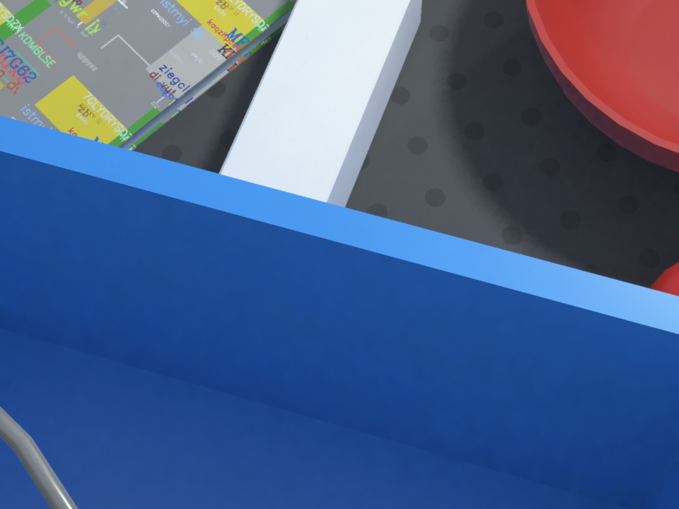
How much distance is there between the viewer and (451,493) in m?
0.498

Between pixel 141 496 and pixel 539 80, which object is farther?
pixel 539 80

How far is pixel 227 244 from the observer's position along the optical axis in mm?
378

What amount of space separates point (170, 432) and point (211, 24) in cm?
16.8

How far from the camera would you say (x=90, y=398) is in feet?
1.686

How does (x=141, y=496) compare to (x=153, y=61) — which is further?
(x=153, y=61)

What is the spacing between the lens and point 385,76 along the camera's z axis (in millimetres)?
538

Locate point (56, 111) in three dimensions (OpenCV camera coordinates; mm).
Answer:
(-111, -56, 552)

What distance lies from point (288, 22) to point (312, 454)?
0.532 feet

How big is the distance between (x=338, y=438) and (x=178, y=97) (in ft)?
0.494

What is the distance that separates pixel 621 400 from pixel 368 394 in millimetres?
97

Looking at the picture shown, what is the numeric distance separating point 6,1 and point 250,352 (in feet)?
0.676

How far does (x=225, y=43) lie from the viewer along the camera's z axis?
22.19 inches

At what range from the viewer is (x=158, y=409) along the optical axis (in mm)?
512

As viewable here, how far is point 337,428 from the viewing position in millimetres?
508

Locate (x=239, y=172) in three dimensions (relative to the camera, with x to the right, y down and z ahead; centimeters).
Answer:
(-3.6, -3.0, 50.6)

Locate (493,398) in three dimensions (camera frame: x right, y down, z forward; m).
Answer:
(0.047, 0.044, 0.429)

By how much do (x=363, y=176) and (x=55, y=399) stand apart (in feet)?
0.478

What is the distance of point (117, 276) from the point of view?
0.430m

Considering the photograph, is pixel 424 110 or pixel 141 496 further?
pixel 424 110

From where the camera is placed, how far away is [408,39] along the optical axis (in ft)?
1.844
